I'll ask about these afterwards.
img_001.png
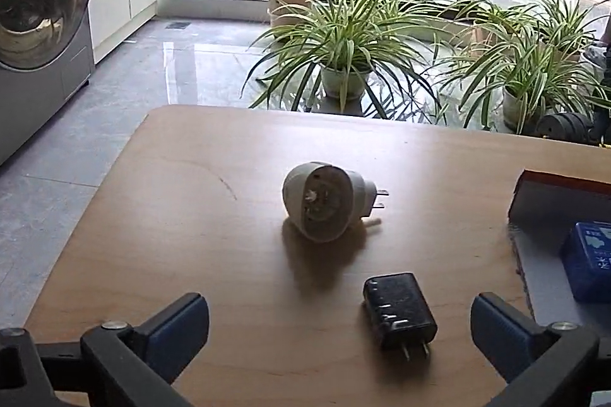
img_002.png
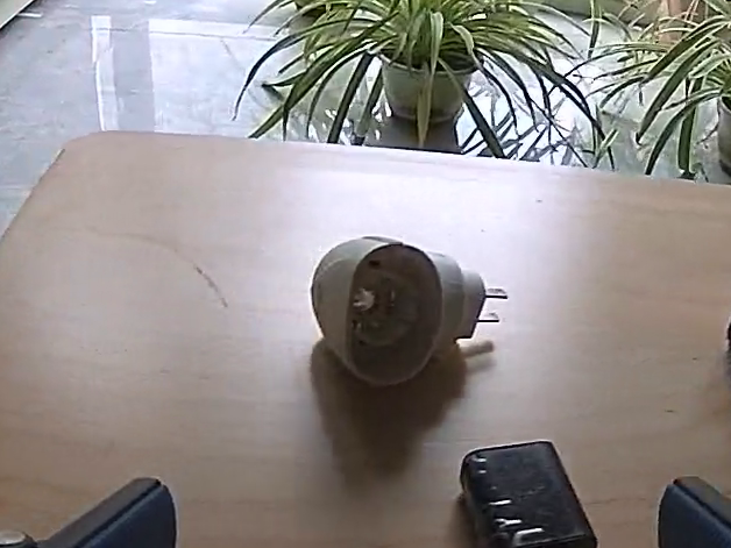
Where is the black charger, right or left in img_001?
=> Right.
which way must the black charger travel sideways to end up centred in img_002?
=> Left.
